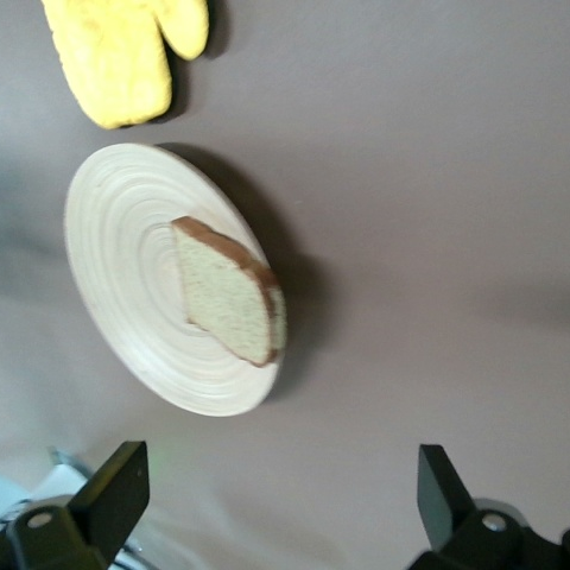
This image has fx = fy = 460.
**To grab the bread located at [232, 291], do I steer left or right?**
That's left.

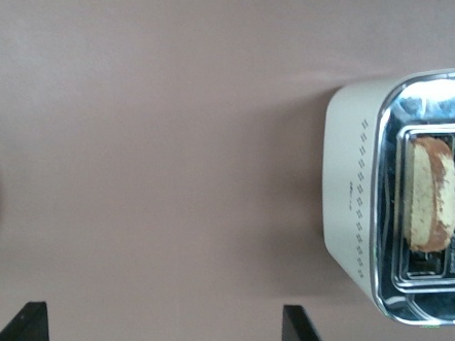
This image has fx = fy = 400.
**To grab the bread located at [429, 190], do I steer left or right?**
That's right.

